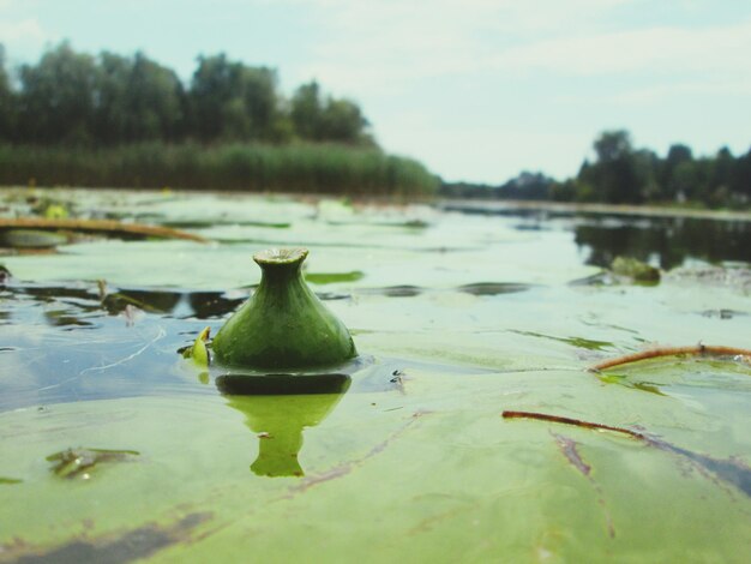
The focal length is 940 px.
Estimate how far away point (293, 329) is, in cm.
22.6
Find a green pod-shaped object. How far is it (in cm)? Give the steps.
Position in the image: (283, 322)
Opposite edges: (234, 313), (350, 336)
Apparent size = sqrt((350 - 234)^2 + (336 - 313)^2) = 118 px
Actual size ≈ 2.9 cm
Depth = focal length * actual size / apparent size = 940 * 2.9 / 118 = 23.1 cm
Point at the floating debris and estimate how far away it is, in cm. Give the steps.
Position in the image: (85, 461)
Opposite edges: (52, 467), (139, 453)
Apparent size = sqrt((139 - 52)^2 + (467 - 453)^2) = 88 px
Actual size ≈ 1.5 cm
Depth = focal length * actual size / apparent size = 940 * 1.5 / 88 = 16.0 cm
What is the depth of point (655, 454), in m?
0.174
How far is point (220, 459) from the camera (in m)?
0.170
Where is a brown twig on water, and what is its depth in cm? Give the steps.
Position in the image: (574, 423)
Opposite edges: (503, 412), (650, 439)
Apparent size = sqrt((650 - 503)^2 + (439 - 412)^2) = 149 px
Actual size ≈ 2.9 cm
Depth = focal length * actual size / apparent size = 940 * 2.9 / 149 = 18.3 cm
